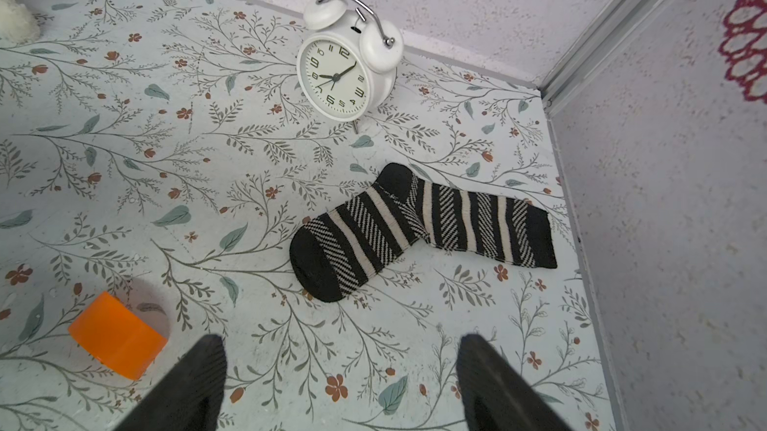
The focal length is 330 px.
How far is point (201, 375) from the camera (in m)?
0.08
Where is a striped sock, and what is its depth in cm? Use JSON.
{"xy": [352, 240], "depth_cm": 34.0}
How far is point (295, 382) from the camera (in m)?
0.27
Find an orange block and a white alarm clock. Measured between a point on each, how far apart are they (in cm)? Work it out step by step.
Orange block: at (108, 329), depth: about 23.6 cm
White alarm clock: at (352, 53), depth: about 33.8 cm
Difference across the image: about 28.3 cm
Depth difference = 33.8 - 23.6 = 10.2 cm
Straight-line distance = sqrt(difference across the image^2 + depth difference^2) = sqrt(28.3^2 + 10.2^2) = 30.1 cm
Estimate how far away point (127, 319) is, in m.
0.24
